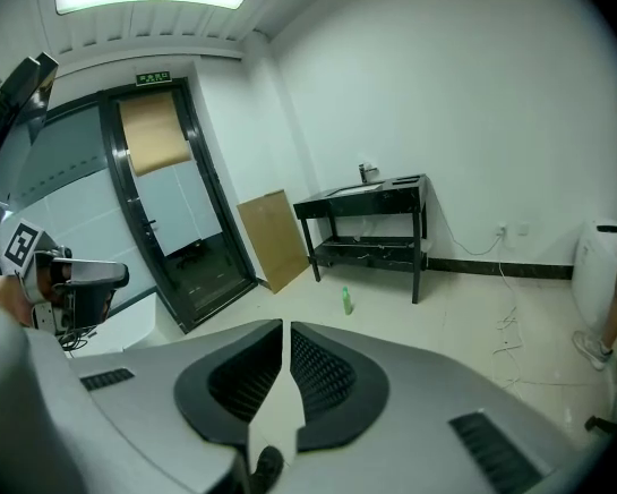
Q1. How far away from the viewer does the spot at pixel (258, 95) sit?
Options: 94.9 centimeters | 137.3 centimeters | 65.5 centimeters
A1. 137.3 centimeters

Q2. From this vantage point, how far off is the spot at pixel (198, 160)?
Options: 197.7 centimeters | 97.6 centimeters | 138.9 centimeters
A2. 138.9 centimeters

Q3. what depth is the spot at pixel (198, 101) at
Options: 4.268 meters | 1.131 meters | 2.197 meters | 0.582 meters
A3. 1.131 meters

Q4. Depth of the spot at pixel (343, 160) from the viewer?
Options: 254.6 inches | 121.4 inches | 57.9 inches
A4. 57.9 inches

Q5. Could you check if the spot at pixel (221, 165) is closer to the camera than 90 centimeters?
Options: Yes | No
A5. No

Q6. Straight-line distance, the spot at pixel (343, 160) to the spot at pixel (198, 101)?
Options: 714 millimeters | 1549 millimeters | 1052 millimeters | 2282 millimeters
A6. 1549 millimeters

